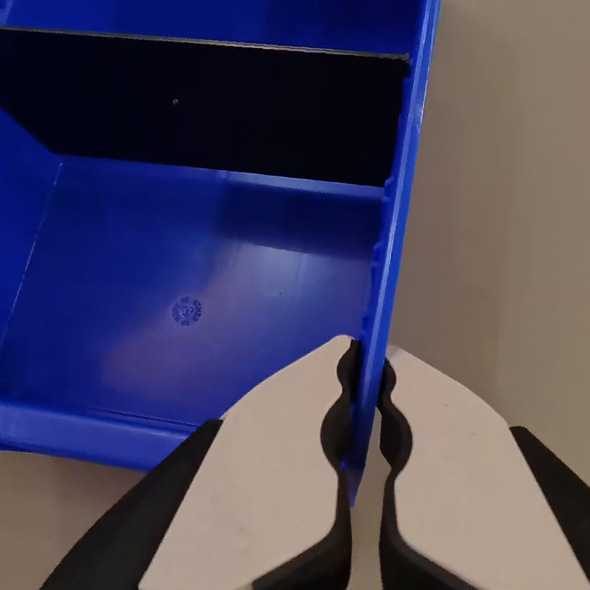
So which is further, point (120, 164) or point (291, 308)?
Point (120, 164) is more distant.

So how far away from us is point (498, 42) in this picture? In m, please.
Point (498, 42) sits about 0.268 meters away.

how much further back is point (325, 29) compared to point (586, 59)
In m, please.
Around 0.038 meters, I think.

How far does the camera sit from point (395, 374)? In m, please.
It's 0.107 meters away.

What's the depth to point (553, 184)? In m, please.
The camera is 0.230 meters from point (553, 184).

